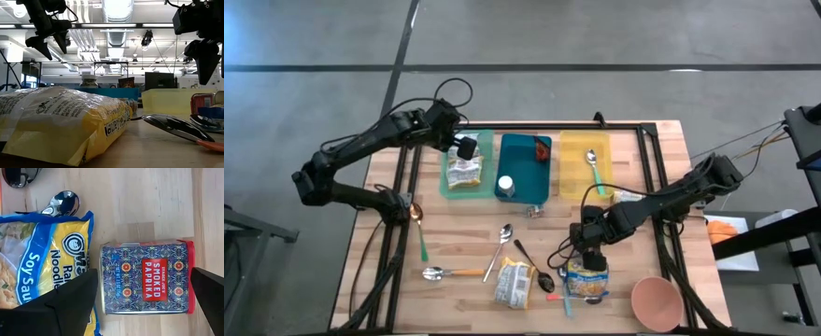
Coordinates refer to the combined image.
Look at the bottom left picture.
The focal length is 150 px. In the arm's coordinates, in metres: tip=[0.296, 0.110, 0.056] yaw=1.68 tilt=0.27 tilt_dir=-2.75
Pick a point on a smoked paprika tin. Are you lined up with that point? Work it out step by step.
Smoked paprika tin: at (145, 278)
Going straight down, the gripper lands at: (147, 272)
Error right in the image ≈ -0.003 m
Error up in the image ≈ -0.005 m
Image right, in the arm's axes = (cos(yaw), sin(yaw)) = (cos(1.68), sin(1.68)) = (-0.109, 0.994)
Image up, in the arm's axes = (-sin(yaw), cos(yaw)) = (-0.994, -0.109)
Move = error right × image right + error up × image up = -0.003 × (-0.109, 0.994) + (-0.005) × (-0.994, -0.109) = (0.005, -0.002) m
Target = tip + move = (0.296, 0.110) + (0.005, -0.002) = (0.301, 0.108) m
Distance to move = √(0.005² + (-0.002)²) = 0.005 m
Lined up (within 0.02 m)? 0.005 < 0.02, so yes
